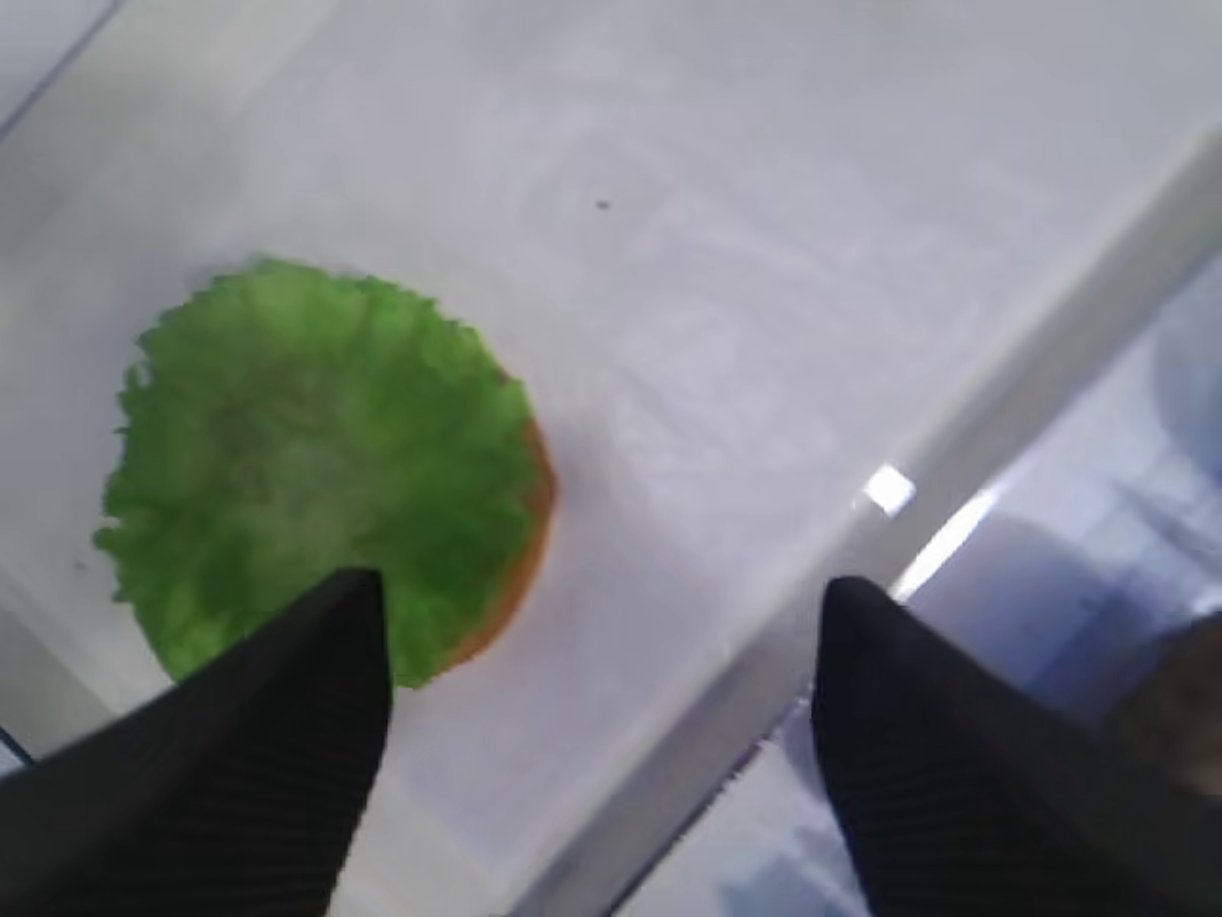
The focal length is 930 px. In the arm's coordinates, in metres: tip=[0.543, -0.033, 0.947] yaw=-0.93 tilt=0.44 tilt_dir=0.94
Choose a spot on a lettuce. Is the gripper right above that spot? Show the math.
Lettuce: at (319, 425)
Going straight down, the gripper lands at: (675, 543)
Offset right in the image ≈ -0.091 m
Offset up in the image ≈ 0.030 m
Image right, in the arm's axes = (cos(yaw), sin(yaw)) = (cos(-0.93), sin(-0.93)) = (0.598, -0.802)
Image up, in the arm's axes = (-sin(yaw), cos(yaw)) = (0.802, 0.598)
Move = offset right × image right + offset up × image up = -0.091 × (0.598, -0.802) + 0.030 × (0.802, 0.598) = (-0.030, 0.091) m
Goal = tip + move = (0.543, -0.033) + (-0.030, 0.091) = (0.513, 0.058) m
Distance to move = √((-0.030)² + 0.091²) = 0.096 m
Lined up (within 0.02 m)? 0.096 ≥ 0.02, so no
